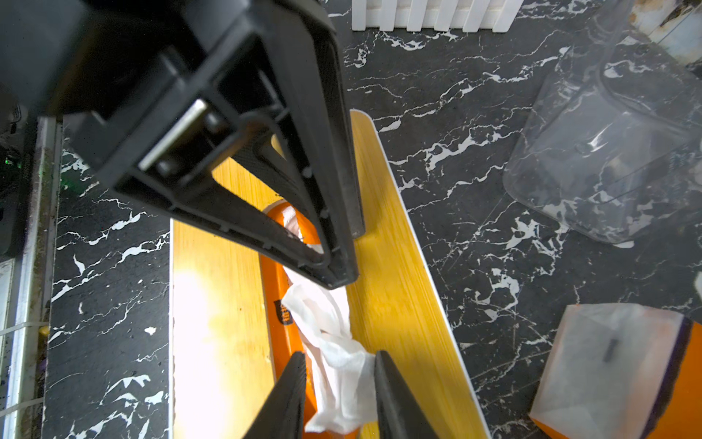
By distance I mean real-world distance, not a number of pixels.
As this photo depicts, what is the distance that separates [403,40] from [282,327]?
1.171 ft

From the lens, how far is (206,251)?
0.13 m

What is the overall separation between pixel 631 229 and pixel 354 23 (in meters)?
0.37

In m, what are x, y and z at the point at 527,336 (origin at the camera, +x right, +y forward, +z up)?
(0.149, 0.196, -0.085)

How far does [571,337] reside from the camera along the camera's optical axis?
0.18m

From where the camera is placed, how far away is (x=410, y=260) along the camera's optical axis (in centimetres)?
12.7

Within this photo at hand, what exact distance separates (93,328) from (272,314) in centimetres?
21.1

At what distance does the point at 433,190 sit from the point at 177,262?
21.8 centimetres

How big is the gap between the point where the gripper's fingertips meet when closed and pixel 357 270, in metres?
0.03

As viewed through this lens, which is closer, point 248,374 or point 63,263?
point 248,374

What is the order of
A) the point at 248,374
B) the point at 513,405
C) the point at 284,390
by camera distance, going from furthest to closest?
the point at 513,405, the point at 248,374, the point at 284,390

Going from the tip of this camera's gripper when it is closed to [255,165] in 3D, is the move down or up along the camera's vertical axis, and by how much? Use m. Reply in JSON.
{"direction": "up", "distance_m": 0.072}

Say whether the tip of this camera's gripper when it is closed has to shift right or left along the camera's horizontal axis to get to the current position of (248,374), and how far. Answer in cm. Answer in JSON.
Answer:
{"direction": "left", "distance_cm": 4.3}

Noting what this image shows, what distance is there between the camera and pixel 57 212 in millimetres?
259

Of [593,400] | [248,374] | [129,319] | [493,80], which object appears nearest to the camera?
[248,374]

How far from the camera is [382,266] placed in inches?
5.05

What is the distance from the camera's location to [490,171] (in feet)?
0.82

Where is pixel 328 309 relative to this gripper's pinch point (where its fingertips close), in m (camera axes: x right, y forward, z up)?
(-0.006, 0.024, 0.011)

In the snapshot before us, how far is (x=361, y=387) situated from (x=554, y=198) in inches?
9.94

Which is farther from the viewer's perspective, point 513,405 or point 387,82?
point 387,82

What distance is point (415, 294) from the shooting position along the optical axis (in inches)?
4.76

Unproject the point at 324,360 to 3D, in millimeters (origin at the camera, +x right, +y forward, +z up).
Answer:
(-7, 107, -56)

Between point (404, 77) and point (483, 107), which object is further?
point (404, 77)

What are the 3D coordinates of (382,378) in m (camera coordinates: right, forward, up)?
(0.013, 0.078, -0.046)

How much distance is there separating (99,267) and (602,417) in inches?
15.38

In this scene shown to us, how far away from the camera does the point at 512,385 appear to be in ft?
0.61

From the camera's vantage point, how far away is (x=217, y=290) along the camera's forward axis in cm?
12.6
